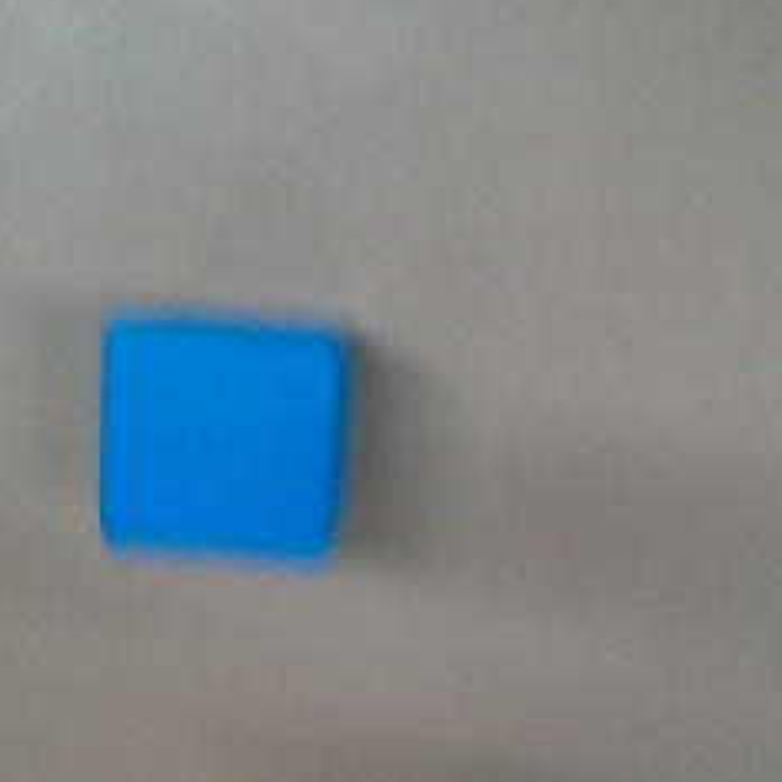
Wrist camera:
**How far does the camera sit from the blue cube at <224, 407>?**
about 26.7 cm

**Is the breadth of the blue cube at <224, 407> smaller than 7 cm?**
yep

